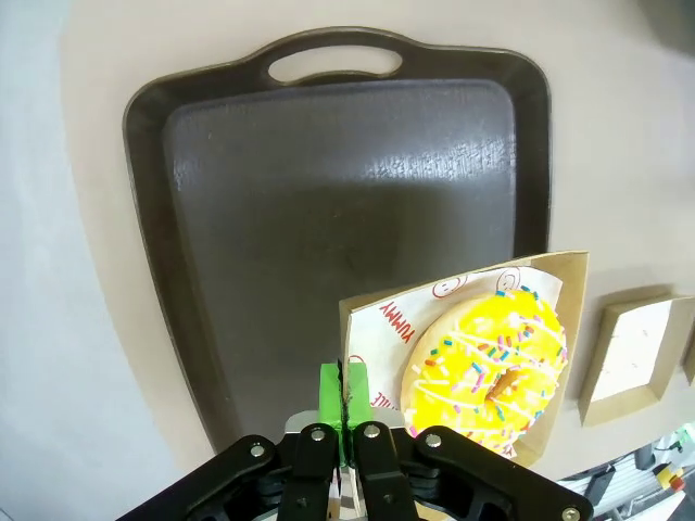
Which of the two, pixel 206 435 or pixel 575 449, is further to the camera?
pixel 575 449

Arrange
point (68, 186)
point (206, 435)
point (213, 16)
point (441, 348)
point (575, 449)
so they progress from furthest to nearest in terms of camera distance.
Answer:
1. point (575, 449)
2. point (206, 435)
3. point (68, 186)
4. point (213, 16)
5. point (441, 348)

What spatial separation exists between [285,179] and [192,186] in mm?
67

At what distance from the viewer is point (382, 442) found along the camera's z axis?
9.6cm

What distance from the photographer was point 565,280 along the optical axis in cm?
17.8

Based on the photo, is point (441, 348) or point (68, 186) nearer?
point (441, 348)

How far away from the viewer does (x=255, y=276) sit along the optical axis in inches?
11.39

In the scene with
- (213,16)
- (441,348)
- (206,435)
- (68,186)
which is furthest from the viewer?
(206,435)

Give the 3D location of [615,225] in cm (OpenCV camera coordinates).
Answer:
(23.7, -3.6, 29.0)

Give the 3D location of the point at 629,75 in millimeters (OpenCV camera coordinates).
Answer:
(239, -161, 242)

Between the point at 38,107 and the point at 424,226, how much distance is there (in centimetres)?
33.1

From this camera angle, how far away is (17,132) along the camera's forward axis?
24.5 centimetres

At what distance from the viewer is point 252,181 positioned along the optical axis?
264 mm

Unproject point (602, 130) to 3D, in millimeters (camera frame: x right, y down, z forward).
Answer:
(208, -110, 260)

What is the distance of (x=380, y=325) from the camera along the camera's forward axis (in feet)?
0.493

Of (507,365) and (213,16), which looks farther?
(213,16)

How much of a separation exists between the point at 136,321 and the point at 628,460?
0.991m

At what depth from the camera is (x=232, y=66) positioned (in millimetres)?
215

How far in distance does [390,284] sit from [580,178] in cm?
17.9

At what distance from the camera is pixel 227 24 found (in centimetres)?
22.5

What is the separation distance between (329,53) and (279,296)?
17.9 cm

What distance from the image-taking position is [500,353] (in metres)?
0.158

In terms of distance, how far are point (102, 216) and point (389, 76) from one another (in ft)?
0.782
